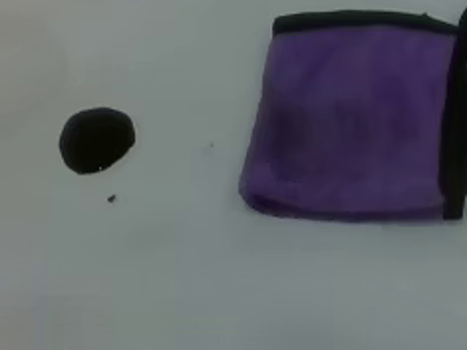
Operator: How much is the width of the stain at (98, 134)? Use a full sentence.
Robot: The real-world width of the stain at (98, 134) is close to 3.8 centimeters.
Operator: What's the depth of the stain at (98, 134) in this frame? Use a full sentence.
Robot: In this image, the depth of the stain at (98, 134) is roughly 61.4 centimeters.
